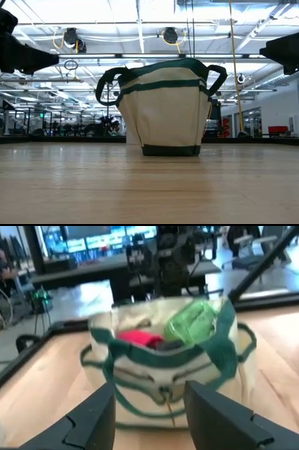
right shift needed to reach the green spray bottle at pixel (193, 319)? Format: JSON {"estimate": true}
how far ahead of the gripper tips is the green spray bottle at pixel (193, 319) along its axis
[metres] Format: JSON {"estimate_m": 0.204}
